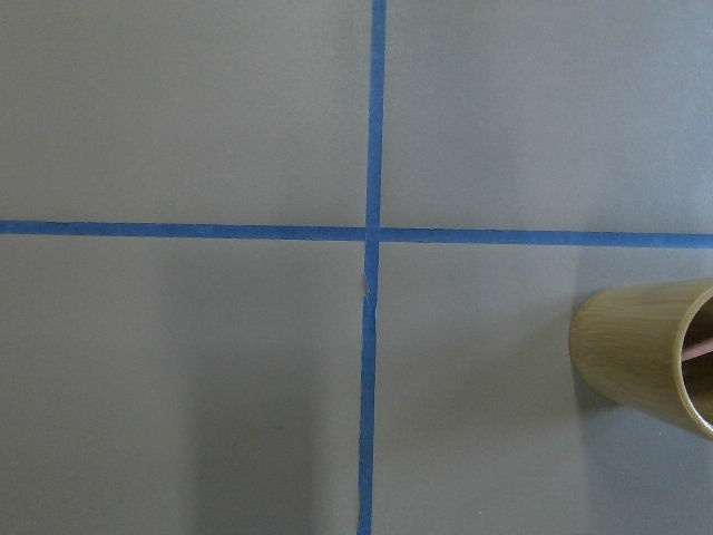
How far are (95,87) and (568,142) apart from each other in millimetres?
349

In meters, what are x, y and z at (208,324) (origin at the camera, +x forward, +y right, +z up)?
(0.370, -0.107, -0.042)

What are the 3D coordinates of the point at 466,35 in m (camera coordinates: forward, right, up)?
(0.376, 0.079, 0.169)

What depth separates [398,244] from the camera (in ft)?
1.21

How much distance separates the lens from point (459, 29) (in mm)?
376

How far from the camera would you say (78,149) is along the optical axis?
0.38m

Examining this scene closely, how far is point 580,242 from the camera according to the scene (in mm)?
365

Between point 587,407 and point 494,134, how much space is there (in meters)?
0.20

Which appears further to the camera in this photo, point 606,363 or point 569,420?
point 569,420

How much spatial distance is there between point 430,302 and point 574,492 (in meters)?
0.16

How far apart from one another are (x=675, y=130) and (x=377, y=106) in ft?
0.70

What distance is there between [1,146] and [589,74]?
43.5 cm

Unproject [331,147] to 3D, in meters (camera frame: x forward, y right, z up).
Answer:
(0.374, -0.019, 0.086)

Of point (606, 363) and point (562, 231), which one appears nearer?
point (606, 363)

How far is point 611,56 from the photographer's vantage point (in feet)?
1.22

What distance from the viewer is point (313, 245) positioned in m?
0.37

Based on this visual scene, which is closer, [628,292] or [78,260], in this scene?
[628,292]

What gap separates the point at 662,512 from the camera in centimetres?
35.3

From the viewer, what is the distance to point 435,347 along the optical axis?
0.36 m

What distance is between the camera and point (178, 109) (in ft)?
1.24

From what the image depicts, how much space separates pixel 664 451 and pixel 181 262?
365 millimetres
